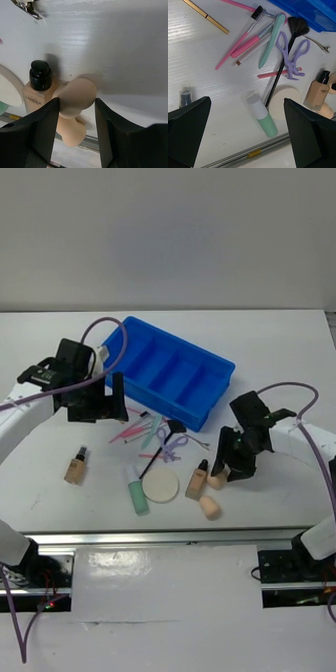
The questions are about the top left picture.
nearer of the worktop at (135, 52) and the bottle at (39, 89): The worktop
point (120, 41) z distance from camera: 11 centimetres
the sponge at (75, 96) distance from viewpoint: 13 centimetres
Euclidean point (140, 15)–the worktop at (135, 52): 3 centimetres
